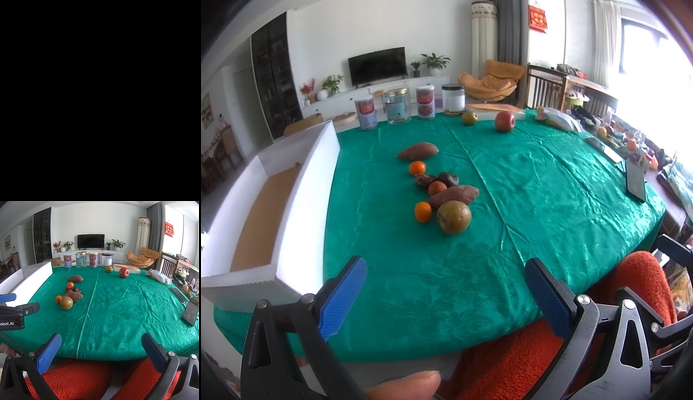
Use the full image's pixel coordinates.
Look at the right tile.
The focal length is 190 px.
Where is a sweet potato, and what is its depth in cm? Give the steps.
Pixel: (453, 196)
Edges: (425, 201), (478, 191)
Apparent size = sqrt((478 - 425)^2 + (201 - 191)^2) = 54 px
True size ≈ 8.5 cm
Depth = focal length * true size / apparent size = 190 * 8.5 / 54 = 29.9 cm
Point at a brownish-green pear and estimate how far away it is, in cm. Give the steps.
Pixel: (454, 217)
Edges: (445, 202), (462, 232)
Apparent size = sqrt((462 - 445)^2 + (232 - 202)^2) = 34 px
True size ≈ 4.8 cm
Depth = focal length * true size / apparent size = 190 * 4.8 / 34 = 26.8 cm
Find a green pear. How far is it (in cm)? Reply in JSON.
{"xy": [469, 118], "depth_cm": 55.8}
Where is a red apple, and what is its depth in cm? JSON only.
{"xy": [505, 120], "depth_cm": 50.2}
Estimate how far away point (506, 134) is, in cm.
52.8
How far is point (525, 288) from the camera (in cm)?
21.2
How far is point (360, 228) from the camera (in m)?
0.290
